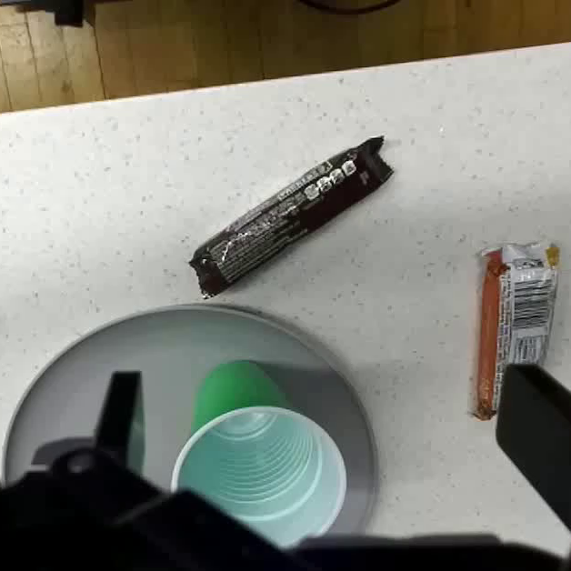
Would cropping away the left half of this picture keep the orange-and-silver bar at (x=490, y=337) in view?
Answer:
Yes
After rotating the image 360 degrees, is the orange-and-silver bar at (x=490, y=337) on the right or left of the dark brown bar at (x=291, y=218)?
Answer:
Right
